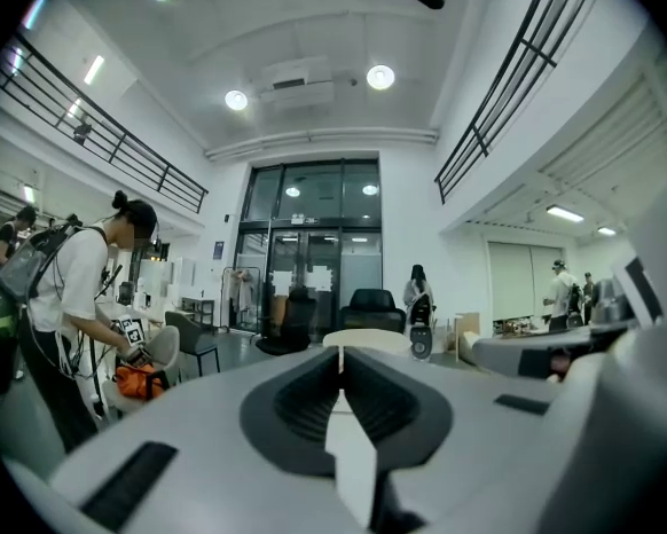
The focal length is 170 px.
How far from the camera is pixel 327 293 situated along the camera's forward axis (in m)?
3.553

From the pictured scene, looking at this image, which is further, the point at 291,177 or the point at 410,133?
the point at 291,177

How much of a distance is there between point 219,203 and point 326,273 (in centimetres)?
337.9

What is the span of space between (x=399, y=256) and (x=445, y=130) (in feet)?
9.776

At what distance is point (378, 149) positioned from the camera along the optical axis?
12.063 ft

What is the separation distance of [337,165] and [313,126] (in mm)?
1218

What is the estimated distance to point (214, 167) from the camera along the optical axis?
417.9 cm

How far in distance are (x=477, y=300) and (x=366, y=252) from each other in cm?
255.7

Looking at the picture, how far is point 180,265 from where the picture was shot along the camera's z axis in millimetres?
3407

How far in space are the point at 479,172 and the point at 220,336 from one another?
539.8 cm

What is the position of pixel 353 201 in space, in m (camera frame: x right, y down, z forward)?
(0.466, -1.559, 3.901)

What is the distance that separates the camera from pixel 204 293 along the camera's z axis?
3615 millimetres

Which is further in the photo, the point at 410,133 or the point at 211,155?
the point at 211,155

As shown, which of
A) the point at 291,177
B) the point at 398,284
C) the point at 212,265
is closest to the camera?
the point at 398,284

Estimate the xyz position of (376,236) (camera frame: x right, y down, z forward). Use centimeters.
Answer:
(93.7, -66.5, 367.2)

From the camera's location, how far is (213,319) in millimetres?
3495

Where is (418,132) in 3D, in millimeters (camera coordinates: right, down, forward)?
(1987, -3181, 3169)

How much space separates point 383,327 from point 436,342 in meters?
2.262

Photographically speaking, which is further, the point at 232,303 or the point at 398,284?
the point at 232,303

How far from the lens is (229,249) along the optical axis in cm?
377.1

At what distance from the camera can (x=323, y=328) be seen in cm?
344.1

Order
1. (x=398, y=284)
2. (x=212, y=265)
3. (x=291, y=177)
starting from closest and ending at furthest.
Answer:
(x=398, y=284) → (x=212, y=265) → (x=291, y=177)

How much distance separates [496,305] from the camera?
277.1cm
